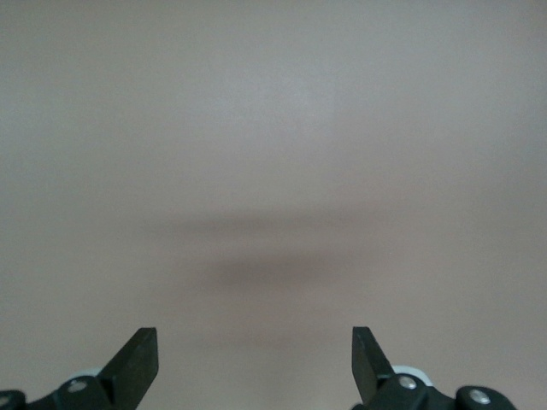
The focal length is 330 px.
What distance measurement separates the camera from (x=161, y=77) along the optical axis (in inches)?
20.31

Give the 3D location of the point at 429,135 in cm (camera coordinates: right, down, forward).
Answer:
(25.0, -12.0, 53.7)

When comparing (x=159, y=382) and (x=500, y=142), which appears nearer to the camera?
(x=500, y=142)

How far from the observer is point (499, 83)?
1.725 ft

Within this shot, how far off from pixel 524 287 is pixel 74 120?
0.815 metres

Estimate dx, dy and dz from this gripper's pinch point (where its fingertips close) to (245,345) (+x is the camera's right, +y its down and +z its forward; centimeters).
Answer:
(-4.4, 18.4, 42.9)

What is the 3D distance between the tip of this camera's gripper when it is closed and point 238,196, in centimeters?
39.7

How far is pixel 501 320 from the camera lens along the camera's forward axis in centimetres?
59.3

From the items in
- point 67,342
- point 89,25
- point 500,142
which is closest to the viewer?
point 89,25

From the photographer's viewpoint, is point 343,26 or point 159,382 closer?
point 343,26

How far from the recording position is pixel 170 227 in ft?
1.822

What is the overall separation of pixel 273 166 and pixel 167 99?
0.197 meters

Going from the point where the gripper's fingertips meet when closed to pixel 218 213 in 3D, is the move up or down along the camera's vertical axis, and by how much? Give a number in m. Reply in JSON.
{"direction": "up", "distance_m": 0.055}

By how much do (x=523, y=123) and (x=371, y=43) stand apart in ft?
0.927

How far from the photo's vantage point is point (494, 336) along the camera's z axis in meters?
0.598

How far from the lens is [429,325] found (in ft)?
1.943

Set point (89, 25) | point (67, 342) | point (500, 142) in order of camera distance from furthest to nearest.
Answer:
point (67, 342) > point (500, 142) > point (89, 25)

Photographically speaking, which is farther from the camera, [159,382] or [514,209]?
[159,382]

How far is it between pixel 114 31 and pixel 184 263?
383 mm

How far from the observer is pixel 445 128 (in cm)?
53.6

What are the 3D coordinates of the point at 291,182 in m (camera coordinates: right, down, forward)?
(0.024, -0.043, 0.546)

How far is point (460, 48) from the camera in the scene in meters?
0.516

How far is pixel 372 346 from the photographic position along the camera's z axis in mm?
129

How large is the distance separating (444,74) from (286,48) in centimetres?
25.5

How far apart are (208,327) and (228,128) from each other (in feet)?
1.138

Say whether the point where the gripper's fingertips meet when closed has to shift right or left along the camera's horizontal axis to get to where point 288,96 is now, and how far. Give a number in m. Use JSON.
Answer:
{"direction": "right", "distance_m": 0.030}

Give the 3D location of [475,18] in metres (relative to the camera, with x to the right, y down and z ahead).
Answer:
(0.309, -0.296, 0.509)
